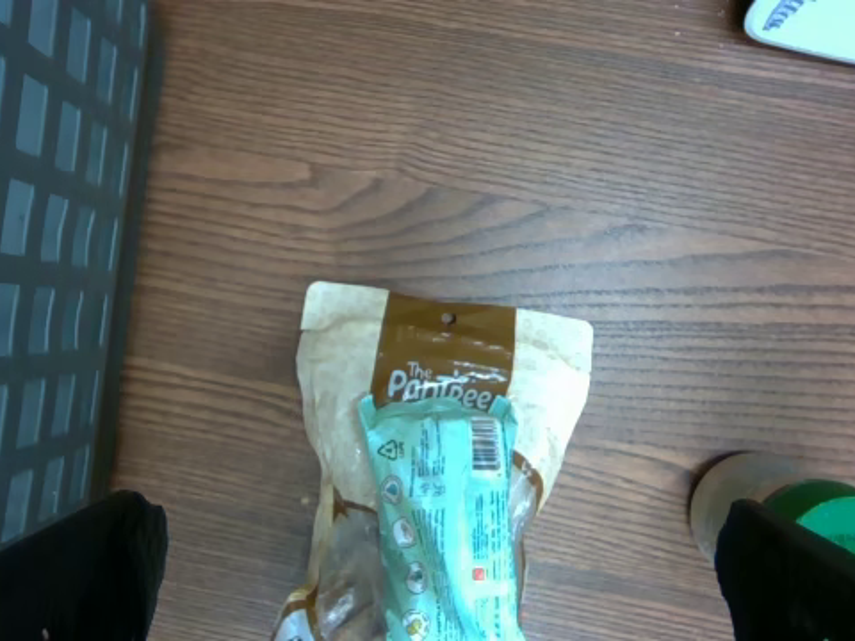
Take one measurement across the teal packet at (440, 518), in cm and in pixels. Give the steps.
Physical size ~ 6.0 cm
Opposite edges: (378, 520), (508, 516)
Apparent size = sqrt((508 - 378)**2 + (520 - 516)**2) = 130 px
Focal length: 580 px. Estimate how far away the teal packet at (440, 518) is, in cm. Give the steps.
Distance = focal length * physical size / apparent size = 580 * 6.0 / 130 = 26.8 cm
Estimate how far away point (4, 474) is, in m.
0.208
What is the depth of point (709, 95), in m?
0.314
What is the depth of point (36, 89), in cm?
20.1
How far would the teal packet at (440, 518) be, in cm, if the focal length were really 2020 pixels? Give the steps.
Distance = focal length * physical size / apparent size = 2020 * 6.0 / 130 = 93.2 cm
